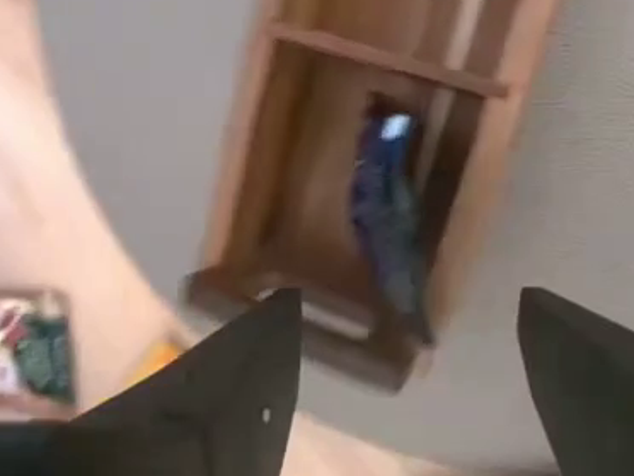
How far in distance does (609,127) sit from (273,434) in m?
0.147

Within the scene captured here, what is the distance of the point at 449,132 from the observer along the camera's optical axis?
0.582 feet

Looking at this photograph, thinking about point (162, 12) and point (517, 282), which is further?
point (162, 12)

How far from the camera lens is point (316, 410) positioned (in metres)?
0.230

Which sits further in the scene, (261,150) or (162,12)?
(162,12)

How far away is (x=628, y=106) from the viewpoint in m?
0.167

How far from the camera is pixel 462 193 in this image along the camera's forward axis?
5.59 inches

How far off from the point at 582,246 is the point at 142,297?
0.182m

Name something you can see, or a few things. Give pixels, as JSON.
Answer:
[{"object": "tray", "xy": [386, 111]}]

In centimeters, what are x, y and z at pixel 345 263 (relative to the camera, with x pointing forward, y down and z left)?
(19.7, 0.9, -1.0)

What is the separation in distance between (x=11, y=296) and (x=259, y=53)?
194mm

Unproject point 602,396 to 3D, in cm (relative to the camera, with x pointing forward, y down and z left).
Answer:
(7.5, 2.2, -4.0)

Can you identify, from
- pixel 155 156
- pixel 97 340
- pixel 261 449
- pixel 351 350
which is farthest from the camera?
pixel 97 340

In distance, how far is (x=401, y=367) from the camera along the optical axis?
14.5 centimetres

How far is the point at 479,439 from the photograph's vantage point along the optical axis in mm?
206

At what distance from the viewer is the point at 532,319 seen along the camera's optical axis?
0.321 feet

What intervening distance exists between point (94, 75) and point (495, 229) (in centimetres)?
17.6

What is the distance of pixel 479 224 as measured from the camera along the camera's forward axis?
14.4 centimetres
